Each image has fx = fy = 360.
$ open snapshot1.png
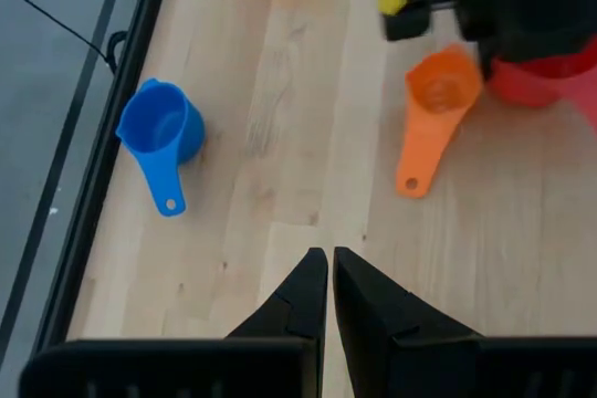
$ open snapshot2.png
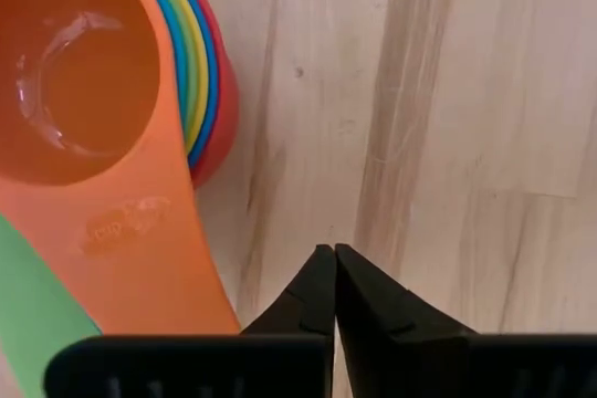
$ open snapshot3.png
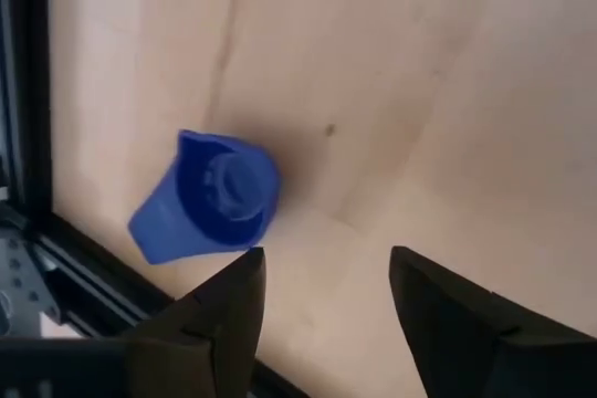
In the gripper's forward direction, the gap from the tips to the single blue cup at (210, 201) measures 2.9 in.
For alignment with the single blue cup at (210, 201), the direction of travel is left.
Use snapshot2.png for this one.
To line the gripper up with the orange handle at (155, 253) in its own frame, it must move 0.6 in up.
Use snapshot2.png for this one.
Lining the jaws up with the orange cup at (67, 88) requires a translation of 3.1 in left and 2.0 in up.
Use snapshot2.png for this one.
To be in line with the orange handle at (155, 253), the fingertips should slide 1.8 in left.
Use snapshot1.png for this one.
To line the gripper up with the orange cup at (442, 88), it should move 4.1 in right and 1.7 in up.
